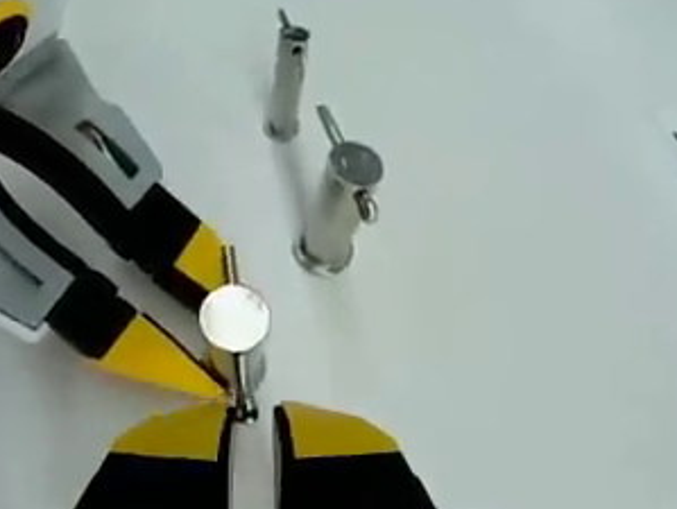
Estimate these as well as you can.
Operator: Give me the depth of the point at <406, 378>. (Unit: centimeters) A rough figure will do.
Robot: Approximately 20 centimeters.
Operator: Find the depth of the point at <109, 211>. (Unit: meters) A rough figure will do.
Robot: Somewhere near 0.14 meters.
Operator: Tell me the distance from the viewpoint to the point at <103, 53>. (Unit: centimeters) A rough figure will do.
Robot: That's 24 centimeters.
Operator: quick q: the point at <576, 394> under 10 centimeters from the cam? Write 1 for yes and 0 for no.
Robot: 0
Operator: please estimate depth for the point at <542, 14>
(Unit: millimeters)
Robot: I'd say 359 millimeters.
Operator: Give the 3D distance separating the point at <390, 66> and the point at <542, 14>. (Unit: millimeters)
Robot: Looks like 193 millimeters.
